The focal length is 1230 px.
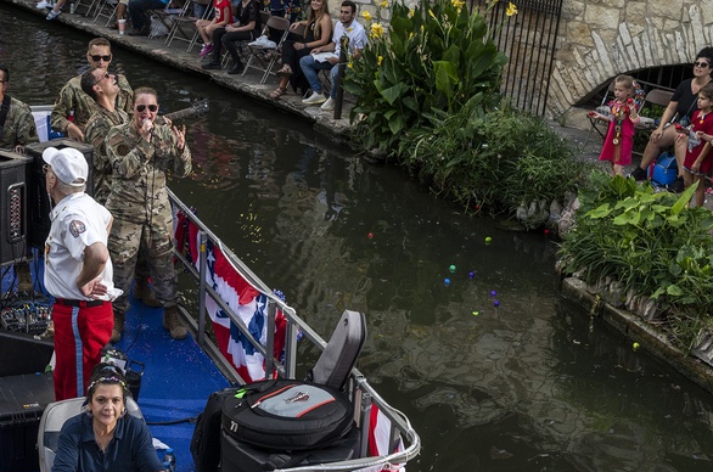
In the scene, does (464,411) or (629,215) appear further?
(629,215)

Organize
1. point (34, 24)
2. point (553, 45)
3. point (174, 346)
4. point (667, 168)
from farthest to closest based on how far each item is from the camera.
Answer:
1. point (34, 24)
2. point (553, 45)
3. point (667, 168)
4. point (174, 346)

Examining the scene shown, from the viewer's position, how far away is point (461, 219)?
1305 centimetres

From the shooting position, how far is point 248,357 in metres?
7.56

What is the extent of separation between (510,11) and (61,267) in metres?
8.00

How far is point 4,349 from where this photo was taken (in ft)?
22.8

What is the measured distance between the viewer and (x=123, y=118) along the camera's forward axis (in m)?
8.89

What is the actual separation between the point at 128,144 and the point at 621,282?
15.3 feet

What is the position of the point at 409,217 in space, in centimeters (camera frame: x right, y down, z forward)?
(56, -20, 1306)

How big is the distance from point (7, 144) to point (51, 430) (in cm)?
337

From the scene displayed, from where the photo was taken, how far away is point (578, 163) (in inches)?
513

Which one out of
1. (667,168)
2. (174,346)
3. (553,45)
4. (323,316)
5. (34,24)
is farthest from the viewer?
(34,24)

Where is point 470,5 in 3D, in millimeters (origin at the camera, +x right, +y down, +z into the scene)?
(1461, -2968, 16087)

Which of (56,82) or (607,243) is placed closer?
(607,243)

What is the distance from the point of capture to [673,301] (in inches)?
401

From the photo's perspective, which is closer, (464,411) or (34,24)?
(464,411)

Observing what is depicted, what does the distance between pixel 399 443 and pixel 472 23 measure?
29.0 ft

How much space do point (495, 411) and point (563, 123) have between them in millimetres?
7272

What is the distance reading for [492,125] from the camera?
13.2m

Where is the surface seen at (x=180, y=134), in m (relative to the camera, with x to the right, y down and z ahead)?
(-1.17, -0.68, 8.21)

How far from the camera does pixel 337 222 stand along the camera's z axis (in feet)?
41.8

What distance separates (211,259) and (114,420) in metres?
2.60

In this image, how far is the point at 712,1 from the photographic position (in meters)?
14.1
